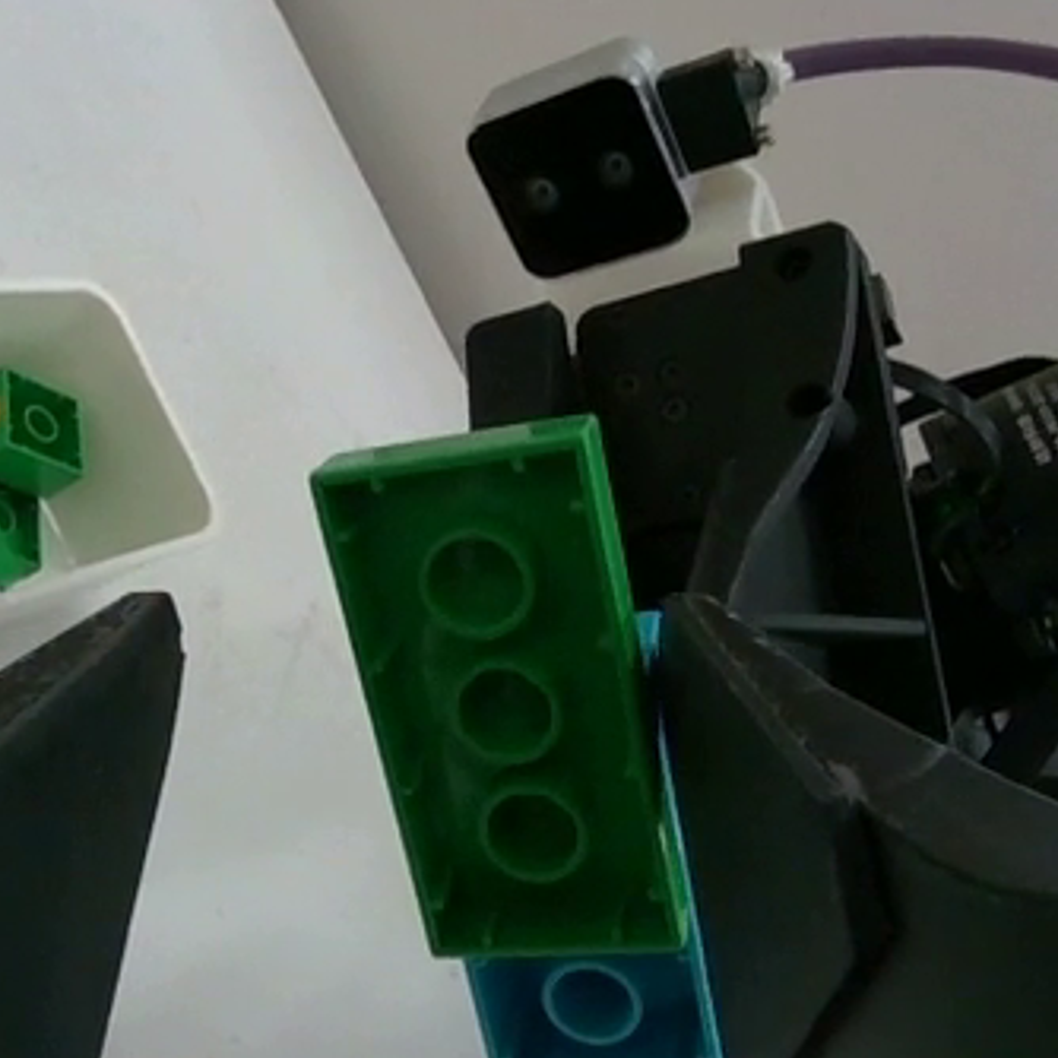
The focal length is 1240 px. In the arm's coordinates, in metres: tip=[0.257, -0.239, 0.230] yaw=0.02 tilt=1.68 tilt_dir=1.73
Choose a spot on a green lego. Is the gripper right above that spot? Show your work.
Green lego: pixel (524, 685)
Where the gripper would land: (432, 618)
Error right in the image ≈ 0.007 m
Error up in the image ≈ -0.010 m
Image right, in the arm's axes = (cos(yaw), sin(yaw)) = (cos(0.02), sin(0.02)) = (1.000, 0.020)
Image up, in the arm's axes = (-sin(yaw), cos(yaw)) = (-0.020, 1.000)
Move = error right * image right + error up * image up = 0.007 * (1.000, 0.020) + (-0.010) * (-0.020, 1.000) = (0.007, -0.010) m
Goal = tip + move = (0.257, -0.239) + (0.007, -0.010) = (0.264, -0.249) m
Distance to move = sqrt(0.007^2 + (-0.010)^2) = 0.012 m
Lined up (within 0.02 m)? 0.012 < 0.02, so yes
